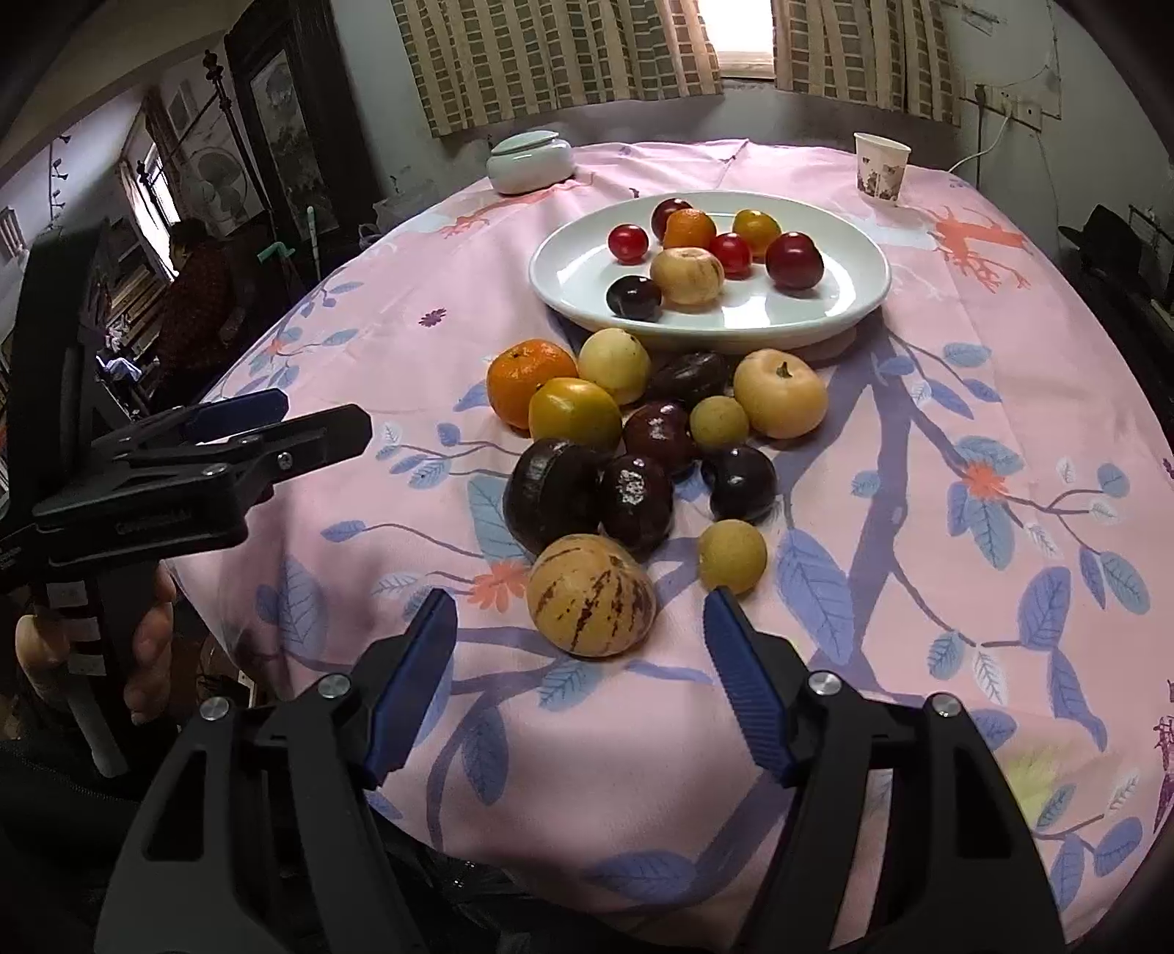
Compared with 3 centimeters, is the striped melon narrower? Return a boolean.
False
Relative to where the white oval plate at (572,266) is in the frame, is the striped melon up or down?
Down
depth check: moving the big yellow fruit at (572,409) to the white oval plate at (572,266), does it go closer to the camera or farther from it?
Farther
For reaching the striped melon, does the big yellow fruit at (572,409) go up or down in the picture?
Down
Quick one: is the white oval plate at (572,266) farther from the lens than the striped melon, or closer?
Farther
